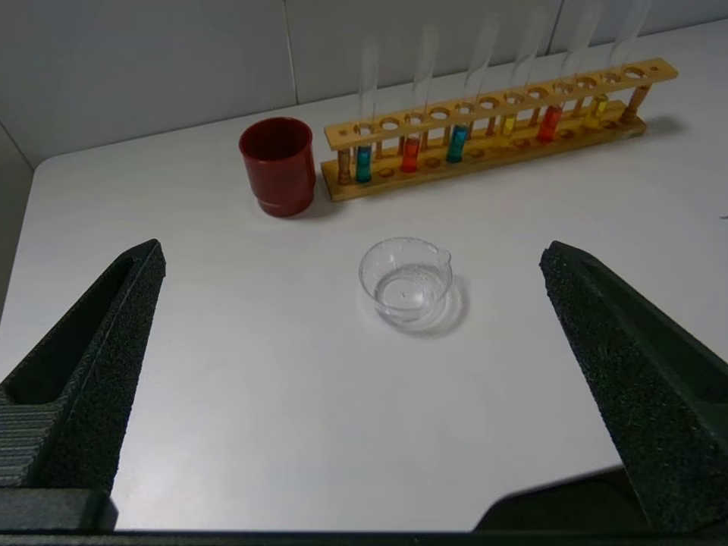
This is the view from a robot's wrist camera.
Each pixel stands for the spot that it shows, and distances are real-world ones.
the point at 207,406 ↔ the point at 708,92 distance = 0.726 meters
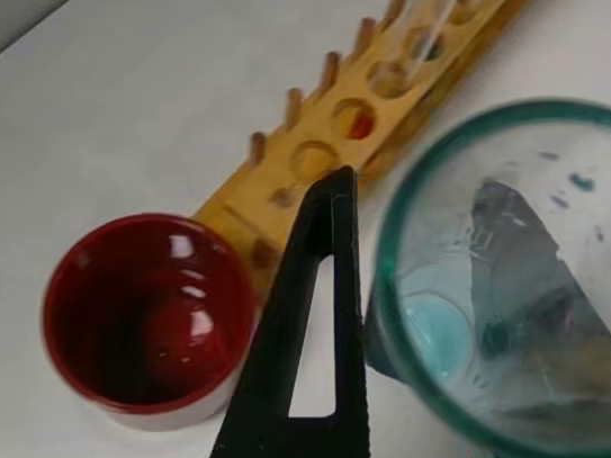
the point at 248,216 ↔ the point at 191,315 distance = 0.084 meters
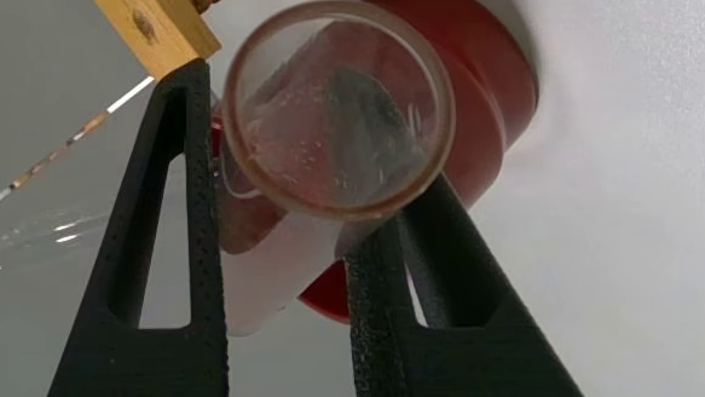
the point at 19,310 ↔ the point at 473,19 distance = 0.274 meters
